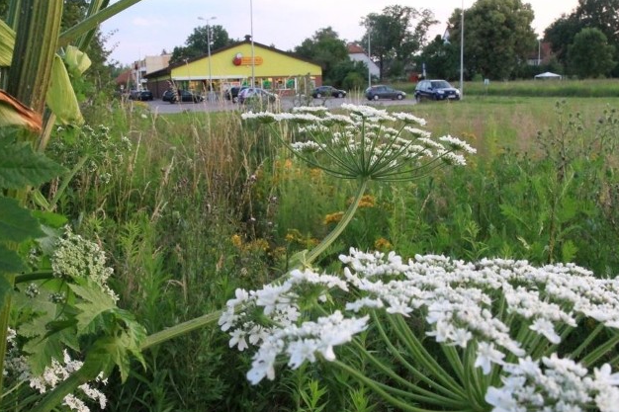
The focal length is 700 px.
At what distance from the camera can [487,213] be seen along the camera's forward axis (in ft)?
19.2

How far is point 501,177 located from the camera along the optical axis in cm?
662

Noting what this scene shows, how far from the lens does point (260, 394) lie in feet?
10.3

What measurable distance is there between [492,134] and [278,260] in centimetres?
493

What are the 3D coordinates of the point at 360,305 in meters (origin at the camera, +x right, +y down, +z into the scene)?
(0.11, 0.21, 1.48)

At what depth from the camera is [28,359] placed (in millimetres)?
1907

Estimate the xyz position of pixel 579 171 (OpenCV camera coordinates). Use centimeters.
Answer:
(221, -28, 577)

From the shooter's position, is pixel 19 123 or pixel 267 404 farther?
pixel 267 404

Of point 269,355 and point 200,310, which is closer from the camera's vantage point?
point 269,355

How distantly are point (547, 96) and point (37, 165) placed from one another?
55579mm

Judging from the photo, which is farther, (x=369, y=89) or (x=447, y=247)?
(x=369, y=89)

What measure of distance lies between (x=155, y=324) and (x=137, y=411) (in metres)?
0.42

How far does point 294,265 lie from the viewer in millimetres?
2147

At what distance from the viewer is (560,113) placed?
21.6 feet

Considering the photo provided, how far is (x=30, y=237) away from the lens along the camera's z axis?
1.15 m

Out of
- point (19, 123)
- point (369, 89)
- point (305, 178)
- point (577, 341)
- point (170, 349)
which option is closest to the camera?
point (19, 123)

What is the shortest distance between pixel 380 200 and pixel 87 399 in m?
3.26

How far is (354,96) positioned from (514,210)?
7.50 metres

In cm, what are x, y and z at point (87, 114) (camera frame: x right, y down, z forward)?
(-277, -114, 862)

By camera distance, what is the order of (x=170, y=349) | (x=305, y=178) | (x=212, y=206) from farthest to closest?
(x=305, y=178) → (x=212, y=206) → (x=170, y=349)

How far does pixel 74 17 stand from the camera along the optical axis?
9.92m

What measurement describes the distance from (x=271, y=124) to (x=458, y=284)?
7.94ft

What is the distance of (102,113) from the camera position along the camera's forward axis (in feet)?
29.9
